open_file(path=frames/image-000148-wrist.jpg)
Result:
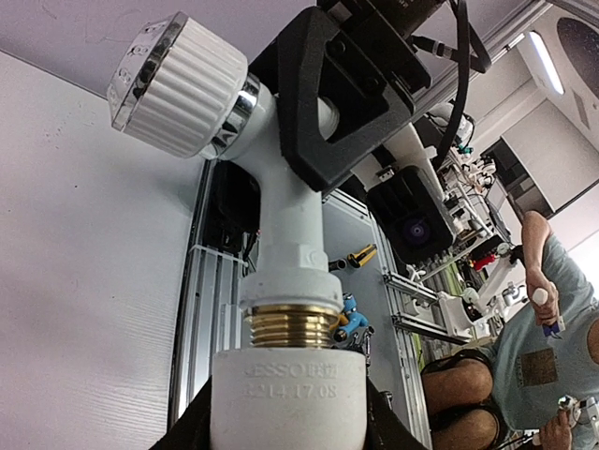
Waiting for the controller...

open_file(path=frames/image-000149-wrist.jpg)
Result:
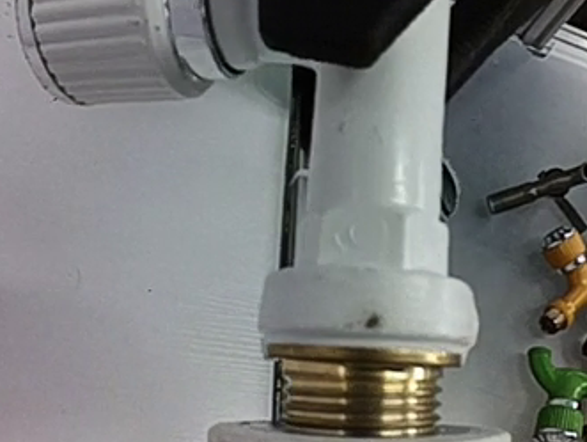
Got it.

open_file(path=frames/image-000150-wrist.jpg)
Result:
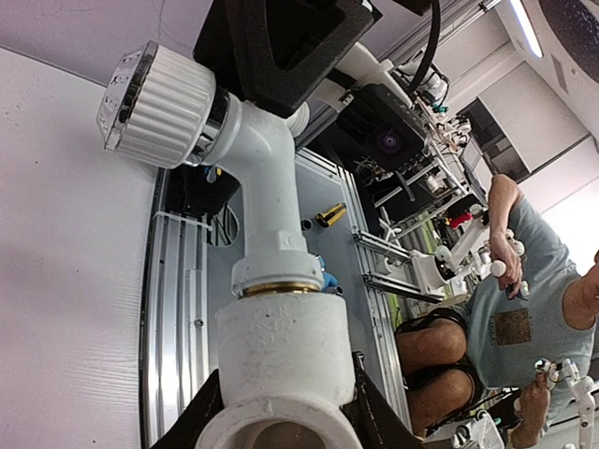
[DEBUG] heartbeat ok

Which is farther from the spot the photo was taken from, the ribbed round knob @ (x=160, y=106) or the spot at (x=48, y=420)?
spot at (x=48, y=420)
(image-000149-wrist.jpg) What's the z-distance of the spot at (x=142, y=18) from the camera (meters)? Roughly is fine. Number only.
0.08
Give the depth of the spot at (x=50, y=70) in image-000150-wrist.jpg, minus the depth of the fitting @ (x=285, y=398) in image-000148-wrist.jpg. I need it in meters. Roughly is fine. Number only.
0.39
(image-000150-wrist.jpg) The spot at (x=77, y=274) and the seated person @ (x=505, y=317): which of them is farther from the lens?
seated person @ (x=505, y=317)
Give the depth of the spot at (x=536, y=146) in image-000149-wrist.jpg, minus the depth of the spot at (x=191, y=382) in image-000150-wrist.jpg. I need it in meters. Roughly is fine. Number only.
0.24
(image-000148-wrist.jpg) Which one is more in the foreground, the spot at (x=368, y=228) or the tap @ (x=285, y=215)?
tap @ (x=285, y=215)
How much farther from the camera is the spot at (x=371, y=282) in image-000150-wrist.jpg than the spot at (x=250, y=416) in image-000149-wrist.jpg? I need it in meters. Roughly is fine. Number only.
0.35
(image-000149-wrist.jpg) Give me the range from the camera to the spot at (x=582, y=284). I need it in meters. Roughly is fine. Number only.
0.51
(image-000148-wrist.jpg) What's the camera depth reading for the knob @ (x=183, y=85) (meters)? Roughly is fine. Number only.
0.07
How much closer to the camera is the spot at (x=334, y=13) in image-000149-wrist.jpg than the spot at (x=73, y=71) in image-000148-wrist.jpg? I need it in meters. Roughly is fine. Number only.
0.43
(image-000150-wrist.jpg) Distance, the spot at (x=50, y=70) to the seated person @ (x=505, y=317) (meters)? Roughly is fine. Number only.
1.30
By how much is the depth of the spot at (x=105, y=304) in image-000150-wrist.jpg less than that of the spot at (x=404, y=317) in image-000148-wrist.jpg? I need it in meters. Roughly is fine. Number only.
0.38
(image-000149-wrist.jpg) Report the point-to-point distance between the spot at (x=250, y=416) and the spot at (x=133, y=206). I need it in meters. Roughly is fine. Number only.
0.18
